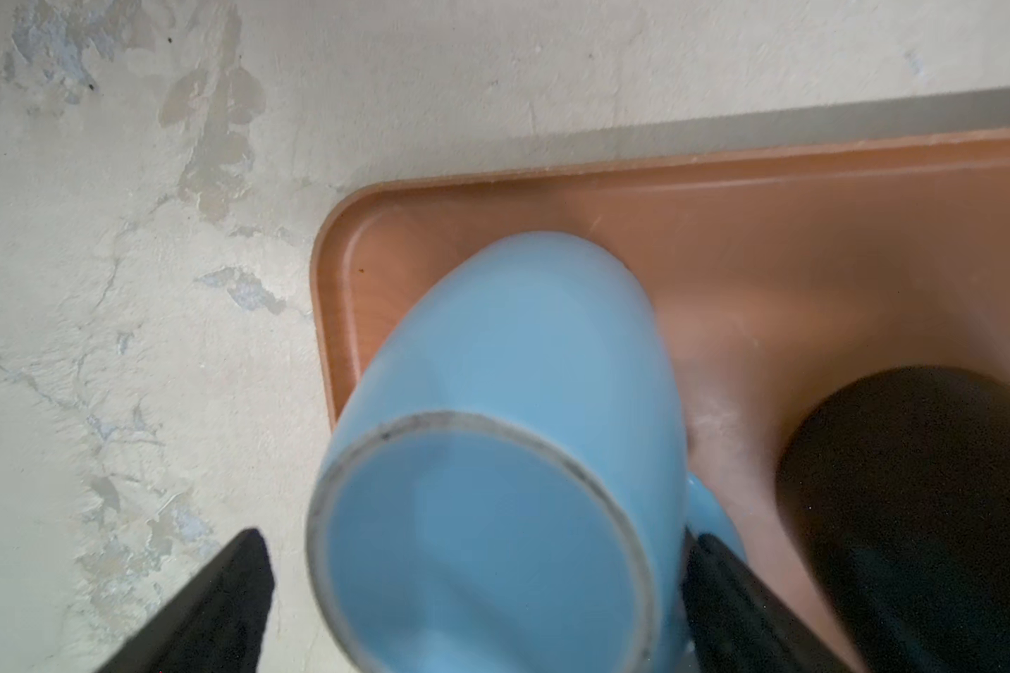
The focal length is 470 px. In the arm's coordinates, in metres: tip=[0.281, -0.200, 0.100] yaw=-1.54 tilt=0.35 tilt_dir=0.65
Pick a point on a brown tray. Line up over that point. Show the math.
Brown tray: at (793, 192)
Where the gripper would land: (486, 566)
Offset right in the picture ~ 0.079 m
Offset up in the picture ~ 0.069 m
Picture right, in the arm's axes = (cos(yaw), sin(yaw)) = (cos(-1.54), sin(-1.54)) = (0.031, -1.000)
Picture up, in the arm's axes = (-sin(yaw), cos(yaw)) = (1.000, 0.031)
Move = offset right * picture right + offset up * picture up = 0.079 * (0.031, -1.000) + 0.069 * (1.000, 0.031) = (0.071, -0.077) m
Goal = tip + move = (0.281, -0.200) + (0.071, -0.077) = (0.352, -0.277) m
Length of the move = sqrt(0.071**2 + (-0.077)**2) = 0.105 m
Lined up already (within 0.02 m)? 0.105 >= 0.02, so no
